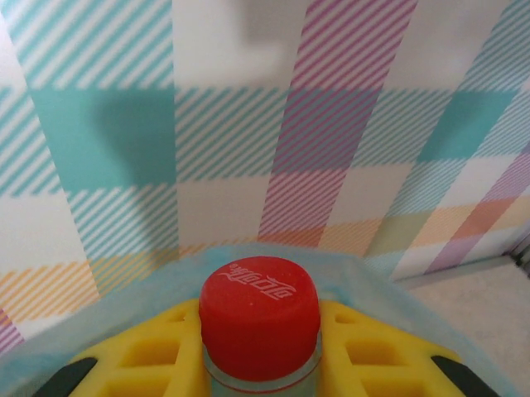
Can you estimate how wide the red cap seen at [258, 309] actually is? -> The red cap seen at [258, 309]: about 2.7 centimeters.
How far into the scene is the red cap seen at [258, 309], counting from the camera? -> The red cap seen at [258, 309] sits about 7.0 centimeters away.
